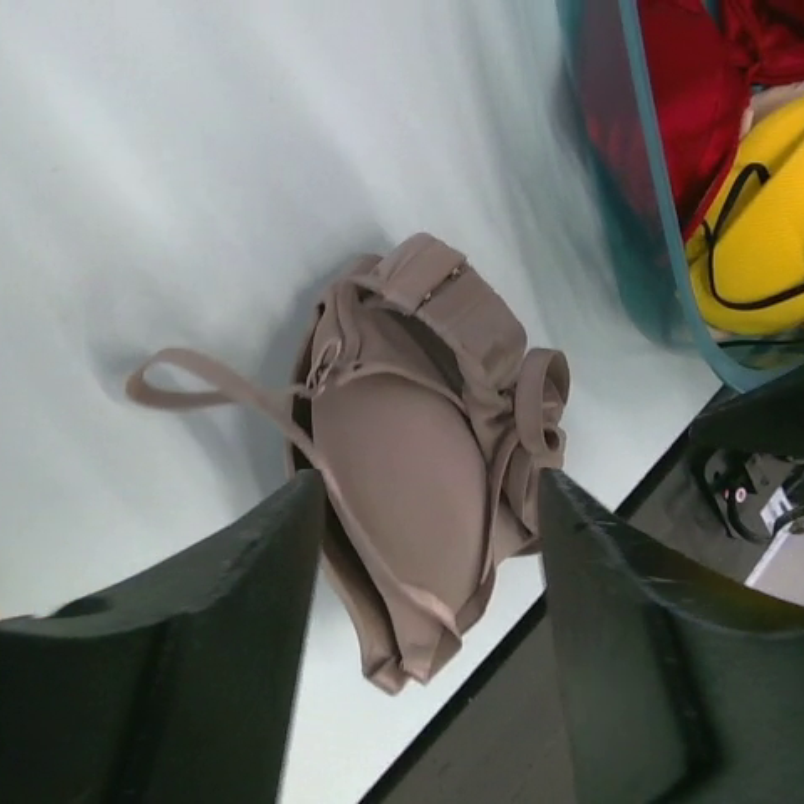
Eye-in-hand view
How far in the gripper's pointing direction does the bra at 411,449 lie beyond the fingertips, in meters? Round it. About 0.06 meters, forward only.
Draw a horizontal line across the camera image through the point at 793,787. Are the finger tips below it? No.
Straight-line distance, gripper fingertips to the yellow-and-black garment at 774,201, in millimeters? I'd put it at 280 millimeters.
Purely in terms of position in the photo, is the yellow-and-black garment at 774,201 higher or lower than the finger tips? The yellow-and-black garment at 774,201 is higher in the photo.
